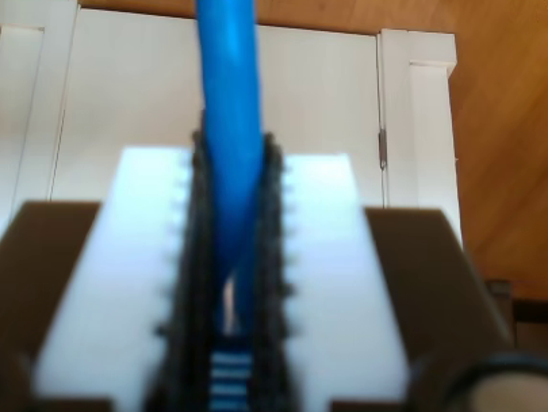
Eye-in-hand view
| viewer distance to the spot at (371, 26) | 2.06 m. |
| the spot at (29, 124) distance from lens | 1.91 m. |
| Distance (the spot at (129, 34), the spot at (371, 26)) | 0.61 m. |
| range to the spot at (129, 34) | 2.03 m. |
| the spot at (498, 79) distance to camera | 2.27 m. |
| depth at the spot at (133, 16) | 2.04 m. |
